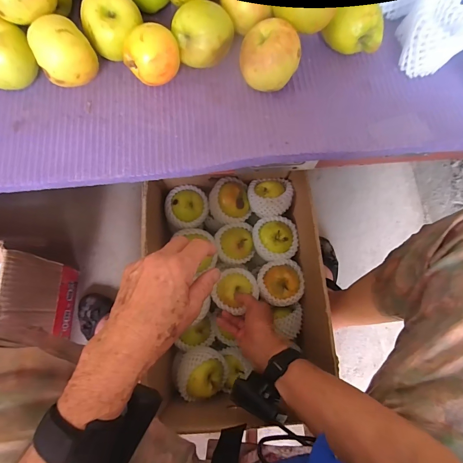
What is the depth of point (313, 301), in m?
0.465
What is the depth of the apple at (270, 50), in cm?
31.9
